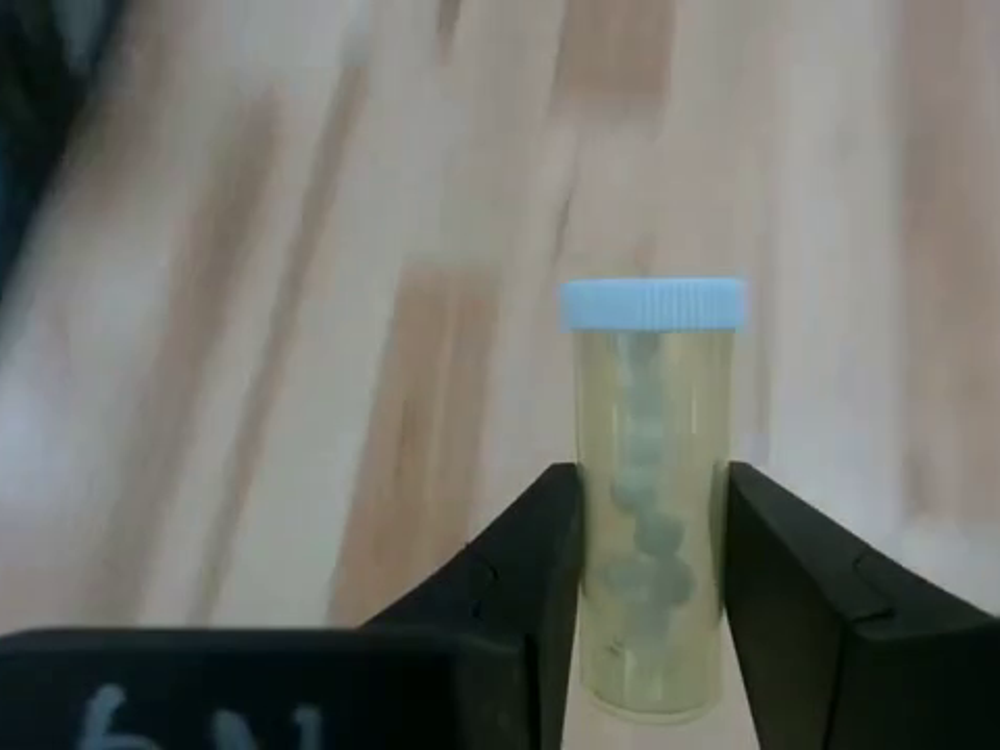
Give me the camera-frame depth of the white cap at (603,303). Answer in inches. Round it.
~4 in.

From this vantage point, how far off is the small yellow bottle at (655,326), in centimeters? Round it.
~9 cm.

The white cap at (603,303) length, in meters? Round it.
~0.03 m.

